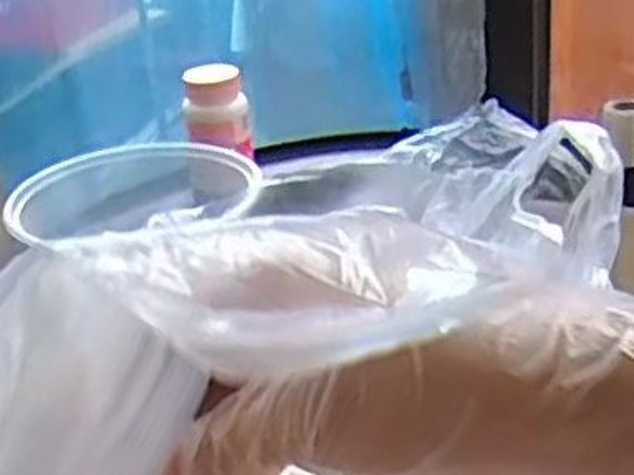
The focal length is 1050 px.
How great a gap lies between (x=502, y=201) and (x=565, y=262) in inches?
1.96

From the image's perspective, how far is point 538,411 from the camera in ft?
0.895

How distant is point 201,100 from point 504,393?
73.3 centimetres

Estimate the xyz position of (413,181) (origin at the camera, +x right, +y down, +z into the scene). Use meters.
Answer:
(0.054, -0.032, 0.592)

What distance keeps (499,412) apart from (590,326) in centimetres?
3.3

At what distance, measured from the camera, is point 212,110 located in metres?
0.968

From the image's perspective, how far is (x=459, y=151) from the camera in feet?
2.914

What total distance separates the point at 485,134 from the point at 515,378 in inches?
24.96

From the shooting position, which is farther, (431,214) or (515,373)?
(431,214)

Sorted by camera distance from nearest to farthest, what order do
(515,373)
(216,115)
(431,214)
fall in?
1. (515,373)
2. (431,214)
3. (216,115)

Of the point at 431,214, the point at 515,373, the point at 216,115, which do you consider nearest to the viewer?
the point at 515,373

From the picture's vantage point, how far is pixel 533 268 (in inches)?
22.26

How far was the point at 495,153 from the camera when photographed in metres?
0.890

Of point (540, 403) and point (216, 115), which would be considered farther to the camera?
point (216, 115)

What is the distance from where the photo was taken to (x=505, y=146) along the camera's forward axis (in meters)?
0.887

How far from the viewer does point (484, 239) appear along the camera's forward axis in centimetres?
56.6

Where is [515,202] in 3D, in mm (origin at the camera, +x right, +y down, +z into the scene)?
(102, -18, 541)

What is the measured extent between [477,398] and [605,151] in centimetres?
25.4

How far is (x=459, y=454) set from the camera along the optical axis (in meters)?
0.277

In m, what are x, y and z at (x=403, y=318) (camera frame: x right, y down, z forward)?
(0.022, 0.021, 0.270)

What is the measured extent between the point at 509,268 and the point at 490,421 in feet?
1.000

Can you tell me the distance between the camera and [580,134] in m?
0.503
